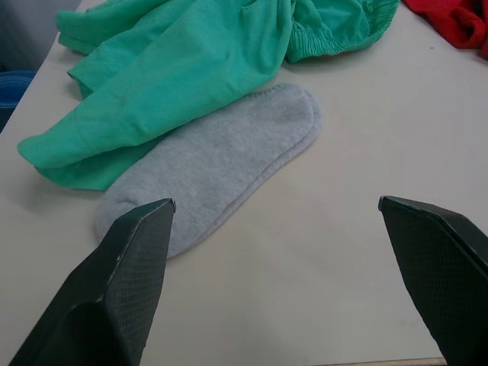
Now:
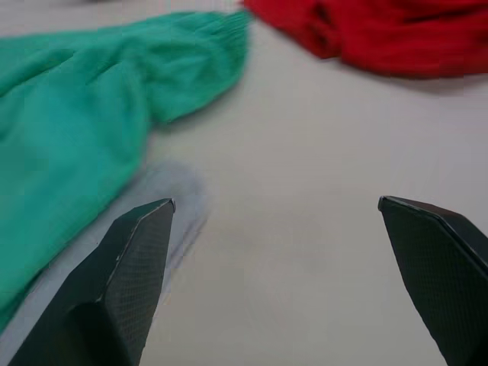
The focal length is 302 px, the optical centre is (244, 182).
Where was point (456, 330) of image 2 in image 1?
on the gripper
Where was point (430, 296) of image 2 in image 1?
on the gripper
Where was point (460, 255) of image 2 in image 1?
on the gripper
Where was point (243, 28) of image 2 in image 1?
out of view
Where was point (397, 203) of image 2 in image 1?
on the gripper
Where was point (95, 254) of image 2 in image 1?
on the gripper
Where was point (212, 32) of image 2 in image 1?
out of view
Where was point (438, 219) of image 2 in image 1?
on the gripper
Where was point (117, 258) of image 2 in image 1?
on the gripper
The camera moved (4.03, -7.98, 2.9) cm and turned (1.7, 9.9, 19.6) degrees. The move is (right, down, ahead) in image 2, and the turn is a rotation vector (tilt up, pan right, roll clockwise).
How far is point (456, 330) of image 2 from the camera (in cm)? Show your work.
Match in image 1: it moves with the camera, so can't triangulate
Estimated depth ≈ 6.5 cm
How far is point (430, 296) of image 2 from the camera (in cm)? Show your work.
Match in image 1: it moves with the camera, so can't triangulate
Estimated depth ≈ 7.4 cm
